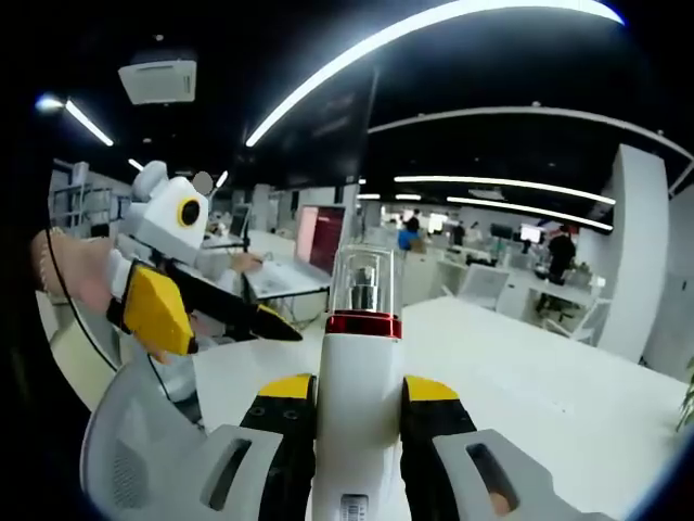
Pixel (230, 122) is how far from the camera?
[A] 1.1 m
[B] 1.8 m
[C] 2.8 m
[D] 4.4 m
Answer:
C
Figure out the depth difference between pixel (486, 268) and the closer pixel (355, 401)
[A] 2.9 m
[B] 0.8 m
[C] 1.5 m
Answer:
C
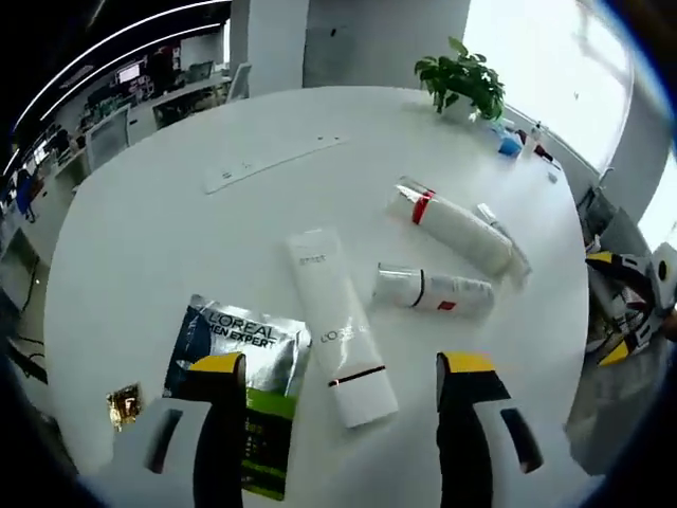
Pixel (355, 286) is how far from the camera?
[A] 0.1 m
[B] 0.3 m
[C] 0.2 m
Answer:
C
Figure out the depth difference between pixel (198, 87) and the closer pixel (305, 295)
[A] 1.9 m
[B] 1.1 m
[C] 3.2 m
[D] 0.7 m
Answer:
B
